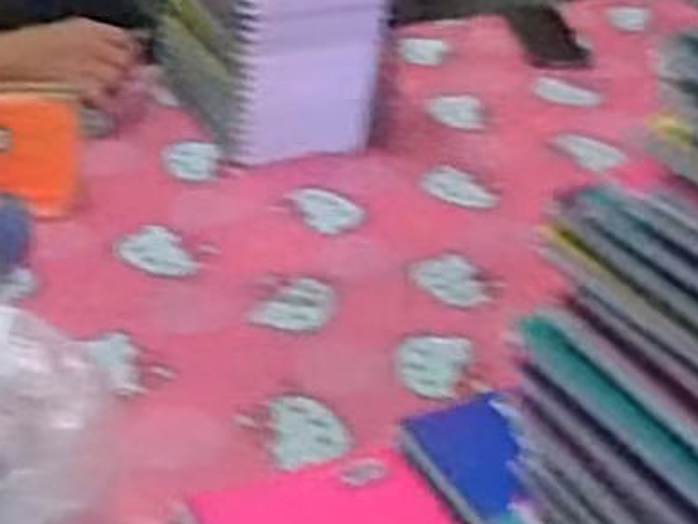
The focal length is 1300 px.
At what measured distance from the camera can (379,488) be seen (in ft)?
2.87

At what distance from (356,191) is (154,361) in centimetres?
32.5

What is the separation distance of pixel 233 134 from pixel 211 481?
46.9 centimetres

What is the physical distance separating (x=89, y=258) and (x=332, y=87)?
32.5 centimetres

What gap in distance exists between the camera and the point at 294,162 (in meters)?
1.33

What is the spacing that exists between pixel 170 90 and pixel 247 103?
0.17 m

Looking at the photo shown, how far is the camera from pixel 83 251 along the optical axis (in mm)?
1171

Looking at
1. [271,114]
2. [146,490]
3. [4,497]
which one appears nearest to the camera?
[4,497]

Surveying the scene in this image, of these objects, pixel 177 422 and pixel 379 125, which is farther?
pixel 379 125

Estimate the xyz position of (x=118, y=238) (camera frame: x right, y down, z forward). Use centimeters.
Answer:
(-21.4, -2.2, 119.5)

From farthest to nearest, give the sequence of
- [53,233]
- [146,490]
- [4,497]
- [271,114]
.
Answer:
[271,114]
[53,233]
[146,490]
[4,497]

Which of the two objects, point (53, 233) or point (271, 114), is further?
point (271, 114)

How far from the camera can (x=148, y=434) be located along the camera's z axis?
97.2 cm

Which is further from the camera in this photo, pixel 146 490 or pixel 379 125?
pixel 379 125

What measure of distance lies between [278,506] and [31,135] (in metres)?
0.52

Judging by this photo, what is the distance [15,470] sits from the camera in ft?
2.65

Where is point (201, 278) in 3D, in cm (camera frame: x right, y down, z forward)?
(-13.2, 1.4, 115.6)

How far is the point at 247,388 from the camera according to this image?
1033 mm

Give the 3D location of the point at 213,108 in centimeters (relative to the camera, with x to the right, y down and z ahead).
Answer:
(-14.6, -16.5, 138.0)

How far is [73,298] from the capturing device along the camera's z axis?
1.10 metres

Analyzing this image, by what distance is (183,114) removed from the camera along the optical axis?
4.706ft

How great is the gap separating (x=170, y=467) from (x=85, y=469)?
0.435 ft

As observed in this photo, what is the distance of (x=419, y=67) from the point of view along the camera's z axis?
1.63 metres
